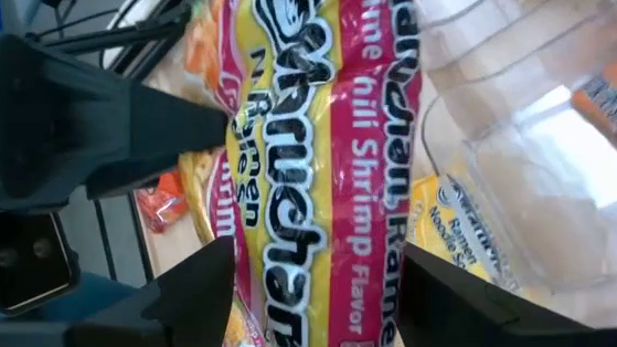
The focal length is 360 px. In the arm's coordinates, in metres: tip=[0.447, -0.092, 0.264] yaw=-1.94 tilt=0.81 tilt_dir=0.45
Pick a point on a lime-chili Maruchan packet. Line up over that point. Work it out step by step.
Lime-chili Maruchan packet: at (315, 88)
Spot straight below the gripper: (311, 251)
Gap right in the image ≈ 0.021 m
Gap up in the image ≈ 0.035 m
Image right, in the arm's axes = (cos(yaw), sin(yaw)) = (cos(-1.94), sin(-1.94)) = (-0.361, -0.933)
Image up, in the arm's axes = (-sin(yaw), cos(yaw)) = (0.933, -0.361)
Move = gap right * image right + gap up * image up = 0.021 * (-0.361, -0.933) + 0.035 * (0.933, -0.361) = (0.025, -0.032) m
New position = tip + move = (0.447, -0.092) + (0.025, -0.032) = (0.472, -0.124) m
Length of the move = sqrt(0.025^2 + (-0.032)^2) = 0.041 m
Already lined up (within 0.02 m)? 0.041 >= 0.02, so no
